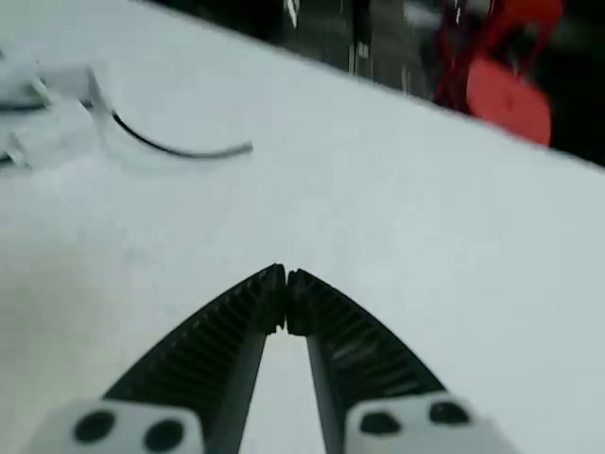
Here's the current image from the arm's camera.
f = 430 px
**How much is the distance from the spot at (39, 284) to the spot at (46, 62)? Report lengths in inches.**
6.6

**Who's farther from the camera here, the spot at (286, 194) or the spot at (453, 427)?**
spot at (286, 194)

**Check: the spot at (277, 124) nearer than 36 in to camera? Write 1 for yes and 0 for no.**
1

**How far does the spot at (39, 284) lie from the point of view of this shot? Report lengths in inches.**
10.3

